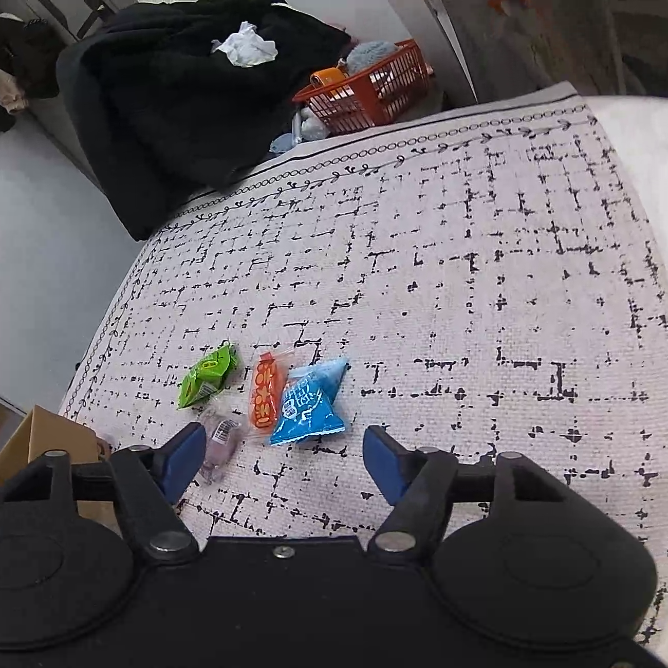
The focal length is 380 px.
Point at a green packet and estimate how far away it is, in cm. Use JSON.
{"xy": [208, 380], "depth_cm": 30.4}
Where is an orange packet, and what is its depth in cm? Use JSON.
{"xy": [265, 393], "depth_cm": 25.0}
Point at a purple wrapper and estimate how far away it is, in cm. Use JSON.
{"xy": [221, 444], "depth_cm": 25.7}
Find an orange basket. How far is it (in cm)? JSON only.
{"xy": [368, 90], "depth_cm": 37.7}
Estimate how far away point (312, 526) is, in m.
0.197
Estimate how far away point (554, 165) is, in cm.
22.0
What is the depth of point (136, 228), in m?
0.581
